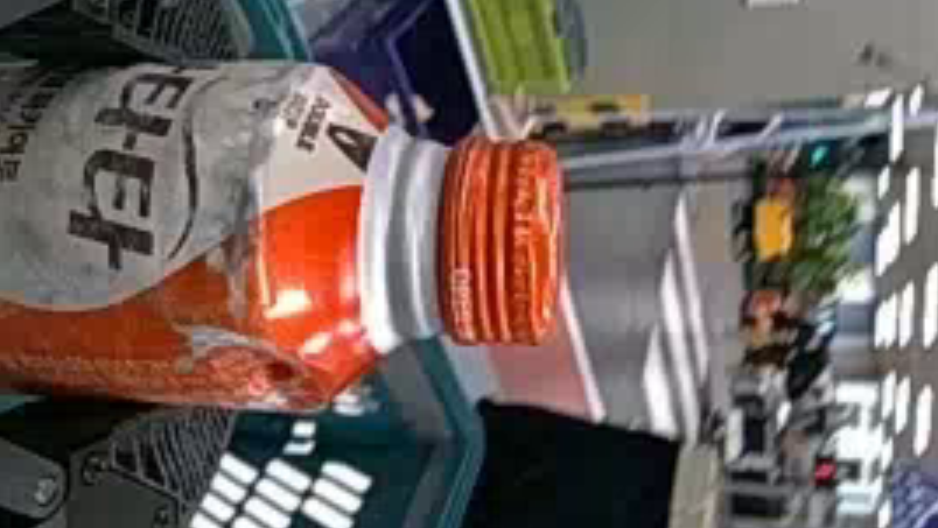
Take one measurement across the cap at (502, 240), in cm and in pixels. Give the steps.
Real size ≈ 3.5 cm
Opposite edges: (498, 339), (507, 143)
Size in pixels = √((507 − 498)² + (339 − 143)²) = 196 px
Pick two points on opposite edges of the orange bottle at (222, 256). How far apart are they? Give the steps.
Real size ≈ 6.2 cm
Opposite edges: (222, 64), (222, 403)
Size in pixels = 403 − 64 = 339 px
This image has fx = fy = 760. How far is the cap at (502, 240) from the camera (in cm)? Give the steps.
Distance from the camera = focal length × real size / size in pixels = 760 × 3.5 / 196 = 13.6 cm
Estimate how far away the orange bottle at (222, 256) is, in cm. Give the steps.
Distance from the camera = focal length × real size / size in pixels = 760 × 6.2 / 339 = 13.9 cm
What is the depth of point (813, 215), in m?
5.302
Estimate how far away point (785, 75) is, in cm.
201.9
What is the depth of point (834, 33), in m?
1.915
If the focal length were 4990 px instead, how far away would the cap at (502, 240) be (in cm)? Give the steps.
Distance from the camera = focal length × real size / size in pixels = 4990 × 3.5 / 196 = 89.1 cm
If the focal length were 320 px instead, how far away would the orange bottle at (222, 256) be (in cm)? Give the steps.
Distance from the camera = focal length × real size / size in pixels = 320 × 6.2 / 339 = 5.9 cm
